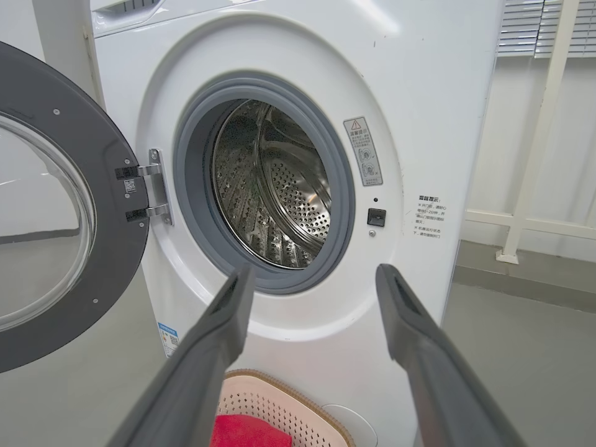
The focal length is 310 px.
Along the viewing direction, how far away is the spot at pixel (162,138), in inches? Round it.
Close to 21 inches.
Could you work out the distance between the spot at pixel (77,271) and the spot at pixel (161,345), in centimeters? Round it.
Around 42 centimeters, point to point.
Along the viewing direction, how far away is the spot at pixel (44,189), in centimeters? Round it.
It's roughly 42 centimeters from the lens.
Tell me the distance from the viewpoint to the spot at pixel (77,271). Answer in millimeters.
The depth is 475 millimeters.
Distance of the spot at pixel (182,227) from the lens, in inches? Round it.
I'd estimate 23 inches.
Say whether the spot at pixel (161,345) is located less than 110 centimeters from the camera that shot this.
yes
